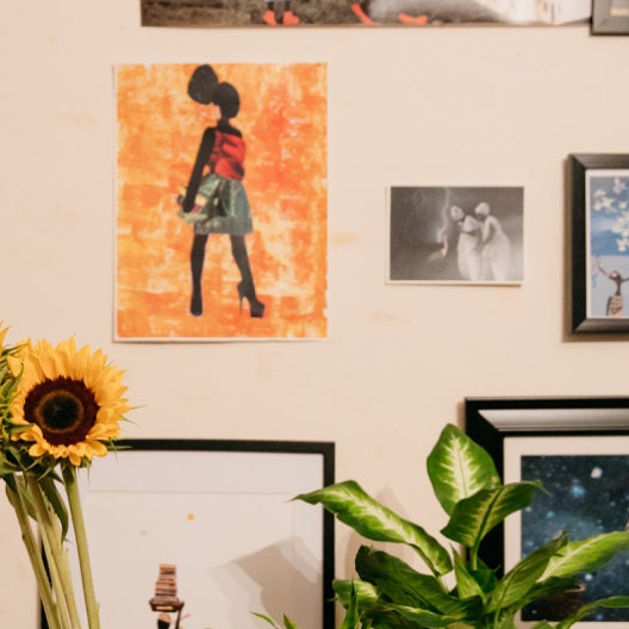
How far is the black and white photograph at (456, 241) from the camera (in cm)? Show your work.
Endpoints: (389, 235), (523, 235)
True span ≈ 14.7 cm
Apparent span = 523 - 389 = 134 px
Focal length ≈ 1120 px
Distance = focal length · true span / apparent span = 1120 · 14.7 / 134 = 122.9 cm
